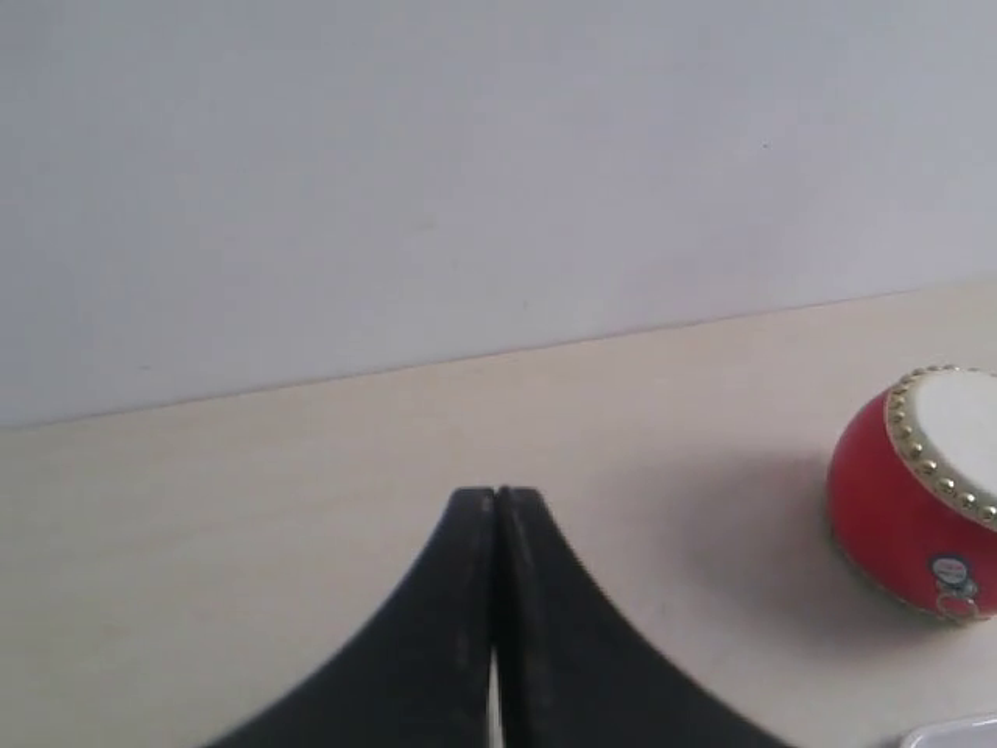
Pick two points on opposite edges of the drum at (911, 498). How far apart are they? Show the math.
Physical span: about 13.5 cm
Endpoints: (911, 374), (911, 603)
Apparent span = 603 - 374 = 229 px
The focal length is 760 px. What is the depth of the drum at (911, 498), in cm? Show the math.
Distance = focal length * physical span / apparent span = 760 * 13.5 / 229 = 44.8 cm
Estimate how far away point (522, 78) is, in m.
0.43
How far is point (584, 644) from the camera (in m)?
0.07
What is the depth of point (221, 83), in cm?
37.8
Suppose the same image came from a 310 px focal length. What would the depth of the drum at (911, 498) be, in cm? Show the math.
Distance = focal length * physical span / apparent span = 310 * 13.5 / 229 = 18.3 cm
